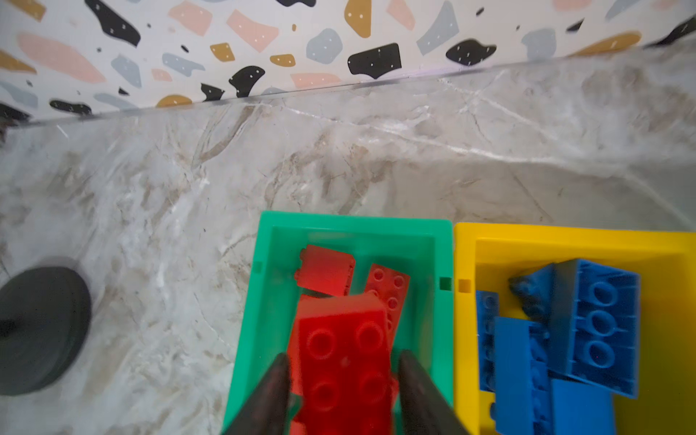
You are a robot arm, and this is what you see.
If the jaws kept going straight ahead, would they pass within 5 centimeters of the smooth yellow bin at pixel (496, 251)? nope
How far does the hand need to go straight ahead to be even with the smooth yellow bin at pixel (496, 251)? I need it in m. Around 0.067 meters to go.
